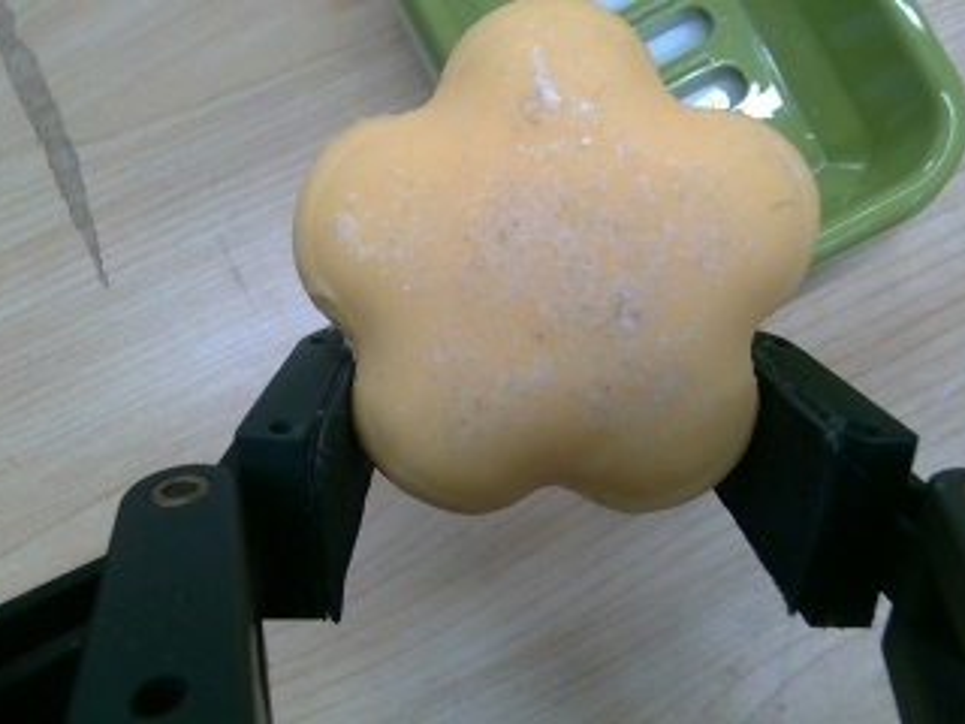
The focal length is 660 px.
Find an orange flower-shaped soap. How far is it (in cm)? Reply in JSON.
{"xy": [559, 224], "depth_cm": 7.6}
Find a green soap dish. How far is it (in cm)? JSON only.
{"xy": [833, 67], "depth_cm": 15.4}
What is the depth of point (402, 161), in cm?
7.8
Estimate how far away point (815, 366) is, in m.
0.087
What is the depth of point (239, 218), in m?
0.178
